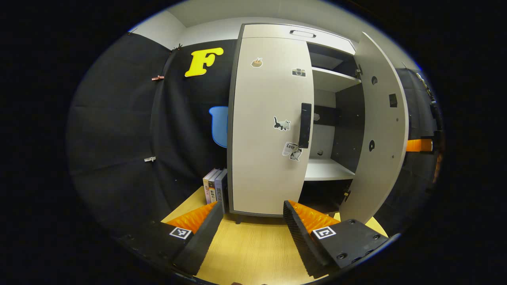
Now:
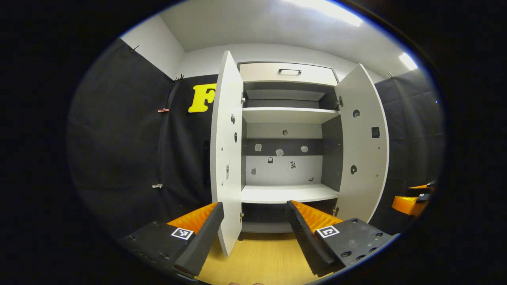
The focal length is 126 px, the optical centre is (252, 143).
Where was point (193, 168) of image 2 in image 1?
[188, 137]
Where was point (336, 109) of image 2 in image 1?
[356, 77]
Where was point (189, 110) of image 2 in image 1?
[186, 74]
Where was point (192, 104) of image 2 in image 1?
[189, 68]
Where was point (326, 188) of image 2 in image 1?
[337, 165]
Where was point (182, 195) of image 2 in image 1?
[177, 168]
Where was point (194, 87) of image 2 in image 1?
[192, 53]
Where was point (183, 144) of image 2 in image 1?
[178, 111]
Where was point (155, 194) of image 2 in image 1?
[147, 168]
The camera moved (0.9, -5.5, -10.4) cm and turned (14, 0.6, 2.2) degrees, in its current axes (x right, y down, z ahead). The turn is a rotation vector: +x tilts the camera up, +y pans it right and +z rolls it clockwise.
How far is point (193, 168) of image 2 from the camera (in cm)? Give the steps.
In image 1: (188, 137)
Lens distortion: too large to triangulate
Estimated depth ≈ 89.5 cm
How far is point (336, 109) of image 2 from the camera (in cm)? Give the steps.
In image 1: (356, 77)
Lens distortion: too large to triangulate
Estimated depth ≈ 50.6 cm
